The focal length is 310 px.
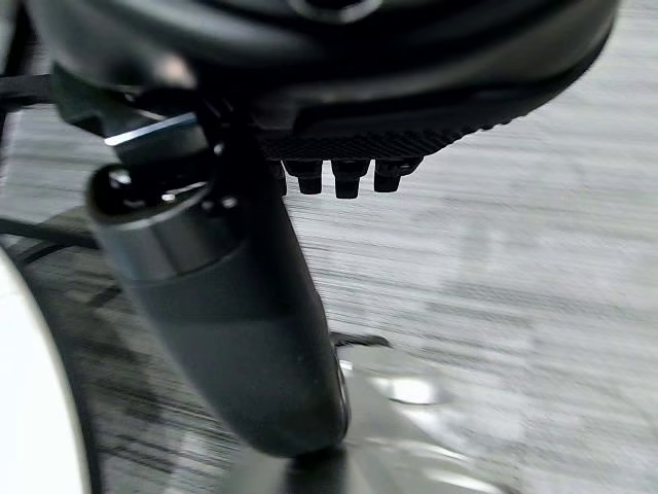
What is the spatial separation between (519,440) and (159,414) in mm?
699

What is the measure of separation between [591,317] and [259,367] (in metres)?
0.69

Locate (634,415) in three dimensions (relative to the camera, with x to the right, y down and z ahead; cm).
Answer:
(53.5, 27.6, 53.3)

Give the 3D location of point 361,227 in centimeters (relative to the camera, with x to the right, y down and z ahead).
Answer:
(6.8, -6.0, 63.6)

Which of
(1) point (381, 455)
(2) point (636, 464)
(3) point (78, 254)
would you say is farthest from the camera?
(3) point (78, 254)

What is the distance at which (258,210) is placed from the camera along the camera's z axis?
57 mm

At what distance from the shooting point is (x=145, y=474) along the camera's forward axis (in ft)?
2.08

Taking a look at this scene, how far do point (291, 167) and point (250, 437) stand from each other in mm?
91

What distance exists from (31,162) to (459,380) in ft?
3.76

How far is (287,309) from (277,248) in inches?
0.53

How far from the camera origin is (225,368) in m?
0.07

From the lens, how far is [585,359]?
21.73 inches

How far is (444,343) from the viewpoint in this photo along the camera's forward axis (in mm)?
587

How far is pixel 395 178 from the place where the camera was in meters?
0.14

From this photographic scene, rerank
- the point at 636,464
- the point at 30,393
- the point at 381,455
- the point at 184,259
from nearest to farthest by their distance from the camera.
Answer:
the point at 184,259
the point at 381,455
the point at 30,393
the point at 636,464

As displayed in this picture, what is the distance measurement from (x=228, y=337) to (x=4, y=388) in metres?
0.38

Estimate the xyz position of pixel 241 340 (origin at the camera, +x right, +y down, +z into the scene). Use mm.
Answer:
(-18, 17, 63)

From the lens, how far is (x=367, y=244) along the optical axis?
63.0cm

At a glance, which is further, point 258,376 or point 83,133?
point 83,133

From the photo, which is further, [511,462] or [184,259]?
[511,462]

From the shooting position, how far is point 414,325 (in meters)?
0.60

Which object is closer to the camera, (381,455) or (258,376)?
(258,376)

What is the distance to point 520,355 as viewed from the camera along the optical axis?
22.33 inches
